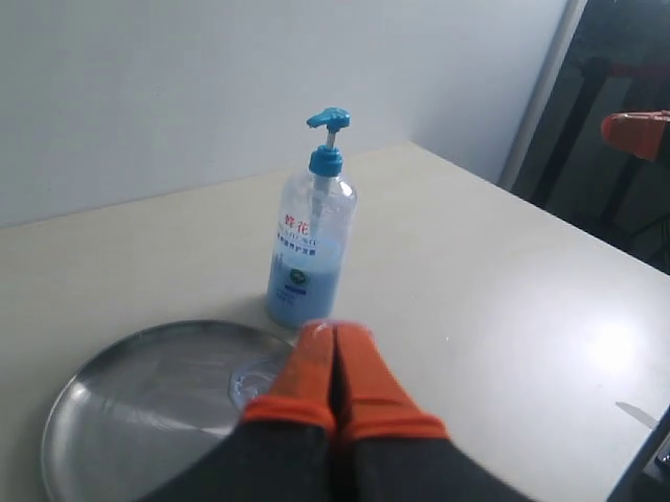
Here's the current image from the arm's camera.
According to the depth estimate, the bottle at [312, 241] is 55 cm from the camera.
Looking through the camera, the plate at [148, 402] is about 49 cm away.
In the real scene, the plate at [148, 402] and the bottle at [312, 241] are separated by 22 cm, point to point.
